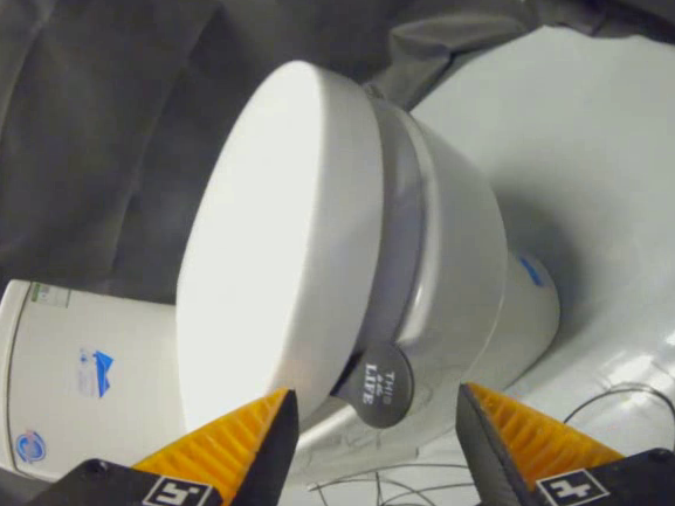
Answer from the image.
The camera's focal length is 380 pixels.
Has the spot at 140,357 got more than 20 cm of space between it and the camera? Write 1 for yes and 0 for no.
1
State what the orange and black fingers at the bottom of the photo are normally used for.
Gripping objects
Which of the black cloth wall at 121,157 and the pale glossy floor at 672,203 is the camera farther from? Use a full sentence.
Looking at the black cloth wall at 121,157 and the pale glossy floor at 672,203, the one further back is the black cloth wall.
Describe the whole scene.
A white toilet appears tilted in the view, with its lid closed and a round dark grey tag with white lettering at its side. Dark fabric hangs behind it, and thin dark cables lie on the pale, shiny floor. Two orange and black gripper fingers reach in from the bottom edge.
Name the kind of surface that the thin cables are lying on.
A pale, glossy floor
